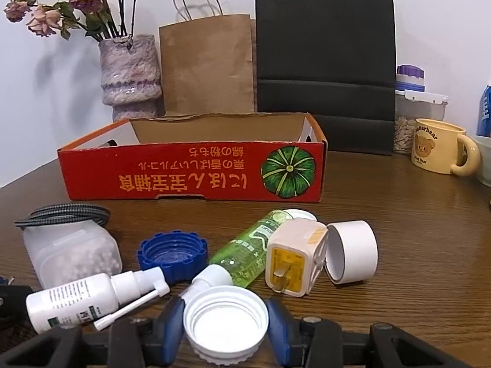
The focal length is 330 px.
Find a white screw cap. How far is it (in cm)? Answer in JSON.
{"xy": [225, 319], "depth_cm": 13.0}
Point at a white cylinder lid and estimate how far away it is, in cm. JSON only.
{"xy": [353, 258], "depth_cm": 20.9}
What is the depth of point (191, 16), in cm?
62.5
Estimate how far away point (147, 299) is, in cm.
21.1
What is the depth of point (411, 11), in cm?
49.7
